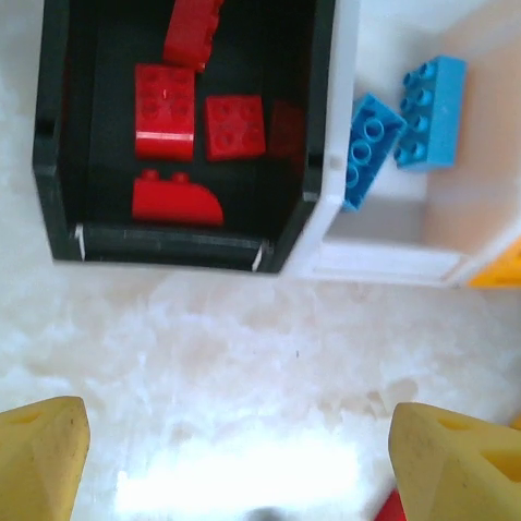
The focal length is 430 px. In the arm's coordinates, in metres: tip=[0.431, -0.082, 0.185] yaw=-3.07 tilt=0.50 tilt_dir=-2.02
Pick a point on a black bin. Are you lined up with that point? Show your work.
Black bin: at (271, 44)
Where the gripper would land: (166, 314)
Offset right in the image ≈ 0.058 m
Offset up in the image ≈ 0.157 m
Image right, in the arm's axes = (cos(yaw), sin(yaw)) = (cos(-3.07), sin(-3.07)) = (-0.997, -0.072)
Image up, in the arm's axes = (-sin(yaw), cos(yaw)) = (0.072, -0.997)
Move = offset right * image right + offset up * image up = 0.058 * (-0.997, -0.072) + 0.157 * (0.072, -0.997) = (-0.047, -0.161) m
Target = tip + move = (0.431, -0.082) + (-0.047, -0.161) = (0.384, -0.243) m
Length of the move = sqrt((-0.047)^2 + (-0.161)^2) = 0.168 m
Lined up (within 0.02 m)? 0.168 >= 0.02, so no
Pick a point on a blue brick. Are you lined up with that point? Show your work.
Blue brick: at (434, 87)
Where the gripper would land: (166, 314)
Offset right in the image ≈ 0.154 m
Offset up in the image ≈ 0.135 m
Image right, in the arm's axes = (cos(yaw), sin(yaw)) = (cos(-3.07), sin(-3.07)) = (-0.997, -0.072)
Image up, in the arm's axes = (-sin(yaw), cos(yaw)) = (0.072, -0.997)
Move = offset right * image right + offset up * image up = 0.154 * (-0.997, -0.072) + 0.135 * (0.072, -0.997) = (-0.144, -0.146) m
Target = tip + move = (0.431, -0.082) + (-0.144, -0.146) = (0.287, -0.228) m
Length of the move = sqrt((-0.144)^2 + (-0.146)^2) = 0.205 m
Lined up (within 0.02 m)? 0.205 >= 0.02, so no
